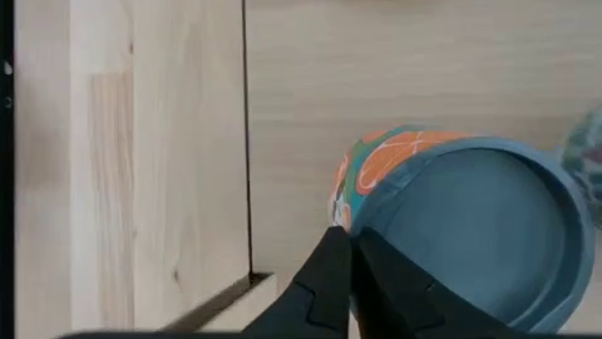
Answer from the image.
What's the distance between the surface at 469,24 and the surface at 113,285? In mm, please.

About 252 mm.

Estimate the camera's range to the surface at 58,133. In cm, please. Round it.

About 27 cm from the camera.

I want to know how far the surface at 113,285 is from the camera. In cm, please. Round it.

Somewhere near 26 cm.

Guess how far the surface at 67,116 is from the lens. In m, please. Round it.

Approximately 0.27 m.

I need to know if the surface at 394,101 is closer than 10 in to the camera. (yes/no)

yes

